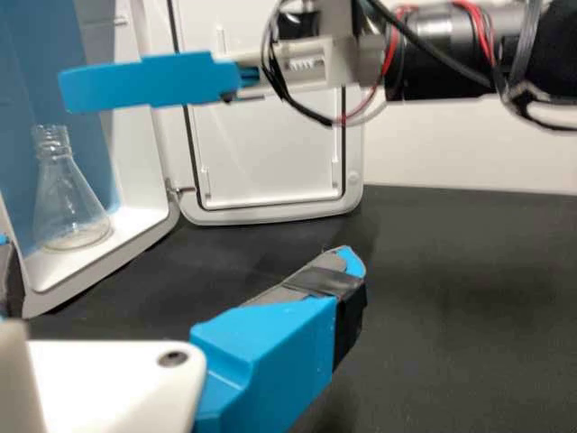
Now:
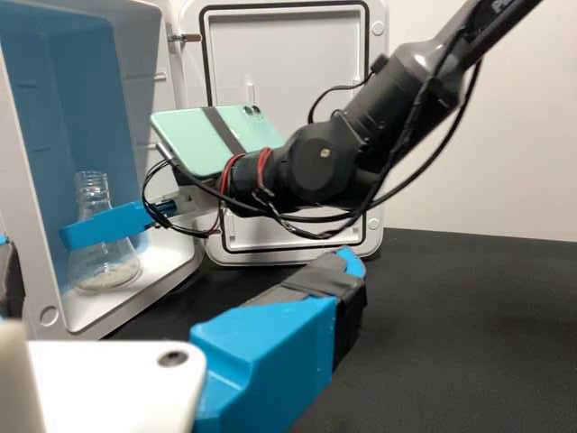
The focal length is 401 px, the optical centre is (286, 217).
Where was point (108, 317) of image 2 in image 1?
[77, 277]
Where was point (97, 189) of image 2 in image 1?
[58, 144]
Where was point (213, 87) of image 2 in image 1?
[179, 31]
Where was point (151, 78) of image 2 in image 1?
[112, 23]
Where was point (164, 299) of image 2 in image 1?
[138, 259]
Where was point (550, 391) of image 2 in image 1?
[525, 333]
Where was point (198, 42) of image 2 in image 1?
out of view
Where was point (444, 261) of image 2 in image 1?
[425, 214]
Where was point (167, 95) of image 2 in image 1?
[129, 40]
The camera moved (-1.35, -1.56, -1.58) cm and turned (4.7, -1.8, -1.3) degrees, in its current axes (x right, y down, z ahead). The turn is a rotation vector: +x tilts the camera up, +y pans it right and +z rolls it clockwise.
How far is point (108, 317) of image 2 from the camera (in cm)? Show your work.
Match in image 1: (77, 277)
Lens distortion: small
With the camera's turn undone = (77, 277) rotated by (-4.7, 1.8, 1.3) degrees = (88, 305)
Parallax in x = 88 - 108 = -20 px
Pixels from centre = 88 - 286 = -198 px
Depth = (focal length * move right - pixels from centre * move ahead) / parallax = (401 * (-1.35) - (-198) * (-1.58)) / (-20) = (-541.35 - 312.84) / (-20) = -854.19 / (-20) = 42.7 cm
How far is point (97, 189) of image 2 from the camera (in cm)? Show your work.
Match in image 1: (58, 144)
Lens distortion: small
With the camera's turn undone = (58, 144) rotated by (-4.7, 1.8, 1.3) degrees = (78, 174)
Parallax in x = 78 - 97 = -19 px
Pixels from centre = 78 - 286 = -208 px
Depth = (focal length * move right - pixels from centre * move ahead) / parallax = (401 * (-1.35) - (-208) * (-1.58)) / (-19) = (-541.35 - 328.64) / (-19) = -869.99 / (-19) = 45.8 cm
